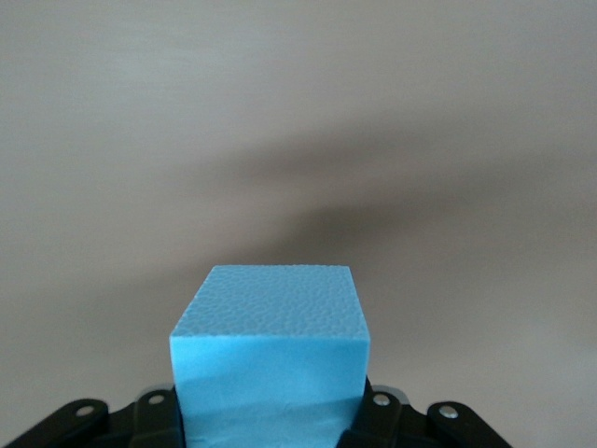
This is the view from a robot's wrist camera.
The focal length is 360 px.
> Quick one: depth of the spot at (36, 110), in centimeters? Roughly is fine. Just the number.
26
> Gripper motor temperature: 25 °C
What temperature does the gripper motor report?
25 °C
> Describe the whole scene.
A light blue block with a dimpled top is held between two black gripper fingers at the bottom of the view. Behind it is a plain, blurry grey surface with soft dark shadows.
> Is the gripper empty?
No
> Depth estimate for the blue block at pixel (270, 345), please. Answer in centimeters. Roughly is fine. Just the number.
11
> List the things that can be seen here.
Light blue block, black gripper fingers, plain grey surface
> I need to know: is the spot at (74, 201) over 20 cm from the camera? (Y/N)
Y
